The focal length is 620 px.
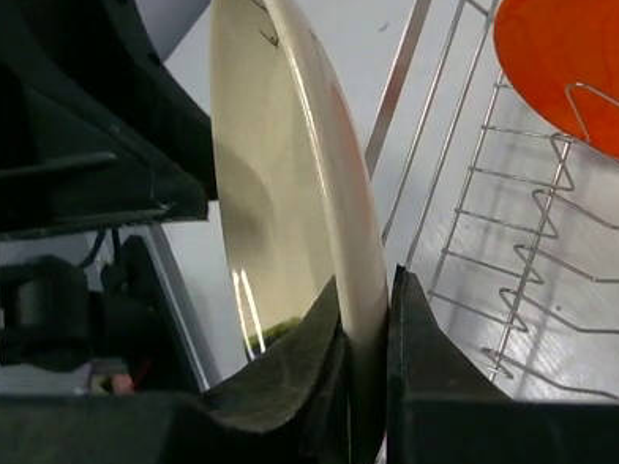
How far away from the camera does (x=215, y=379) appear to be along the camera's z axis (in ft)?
1.89

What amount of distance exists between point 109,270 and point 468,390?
2.165 ft

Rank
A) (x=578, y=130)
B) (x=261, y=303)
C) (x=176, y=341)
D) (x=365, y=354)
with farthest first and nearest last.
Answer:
(x=176, y=341) → (x=578, y=130) → (x=261, y=303) → (x=365, y=354)

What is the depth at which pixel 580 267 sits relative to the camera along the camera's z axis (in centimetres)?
37.1

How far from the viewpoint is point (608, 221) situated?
36.3 cm

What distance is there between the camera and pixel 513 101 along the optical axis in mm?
421

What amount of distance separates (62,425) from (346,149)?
0.09 meters

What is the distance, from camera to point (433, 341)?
0.10 m

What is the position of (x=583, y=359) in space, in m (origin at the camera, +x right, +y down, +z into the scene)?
(0.166, 0.078, 0.361)

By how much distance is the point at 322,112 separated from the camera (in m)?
0.12

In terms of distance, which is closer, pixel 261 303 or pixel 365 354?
pixel 365 354

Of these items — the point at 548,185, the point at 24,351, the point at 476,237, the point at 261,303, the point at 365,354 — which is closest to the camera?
the point at 365,354

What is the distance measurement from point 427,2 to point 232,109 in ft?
0.66

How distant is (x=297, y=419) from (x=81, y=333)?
1.695ft

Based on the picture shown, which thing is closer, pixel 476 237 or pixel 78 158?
pixel 78 158

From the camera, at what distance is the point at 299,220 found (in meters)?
0.21

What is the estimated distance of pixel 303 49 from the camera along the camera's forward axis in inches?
4.93

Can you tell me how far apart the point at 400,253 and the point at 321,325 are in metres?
0.37

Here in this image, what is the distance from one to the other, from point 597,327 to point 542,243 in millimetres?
64

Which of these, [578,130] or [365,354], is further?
[578,130]

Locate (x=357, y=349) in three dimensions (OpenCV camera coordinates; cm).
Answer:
(0.8, 2.0, 10.4)

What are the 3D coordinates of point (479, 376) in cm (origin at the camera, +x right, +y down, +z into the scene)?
(2.3, 2.0, 8.3)

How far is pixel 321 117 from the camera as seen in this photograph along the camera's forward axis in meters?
0.12
